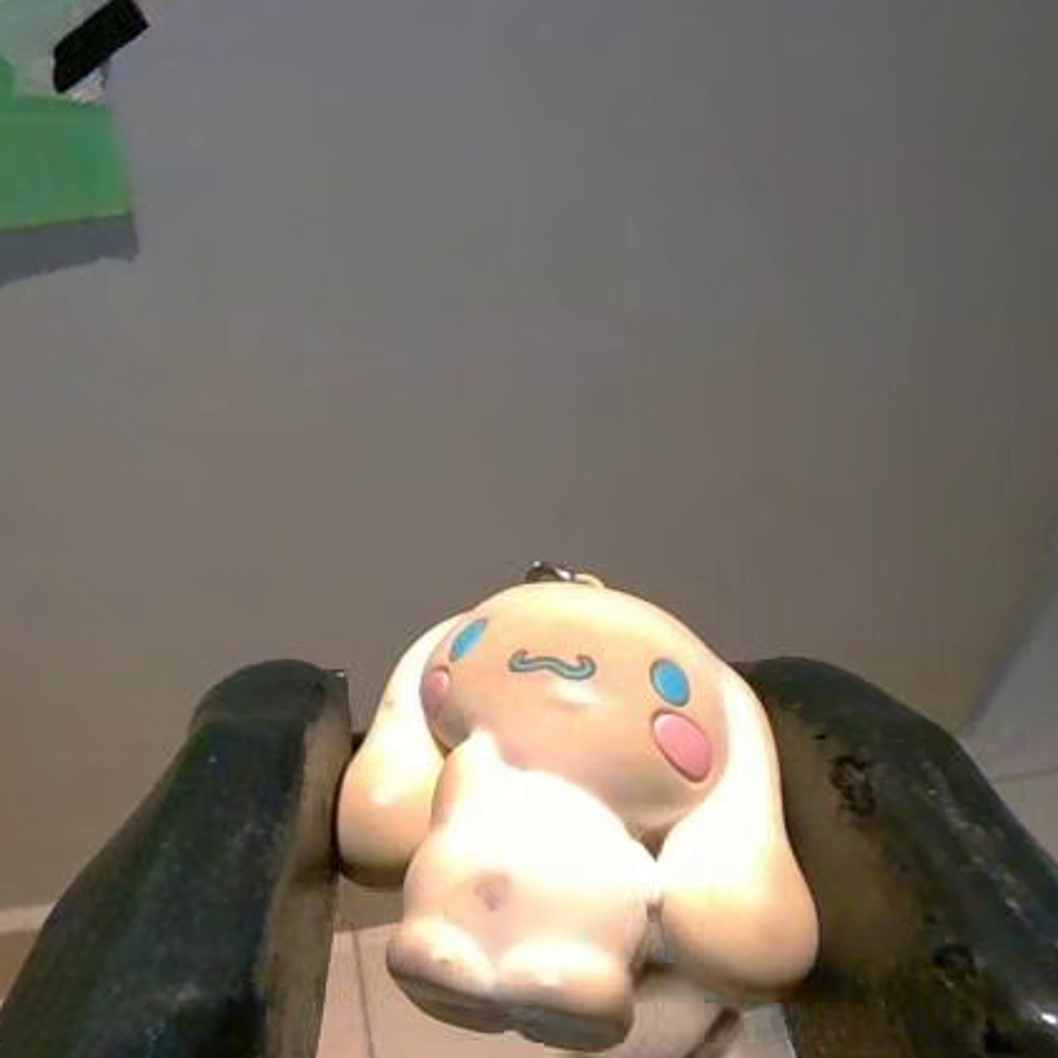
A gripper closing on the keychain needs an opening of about 4 cm.
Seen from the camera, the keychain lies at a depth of 8 cm.
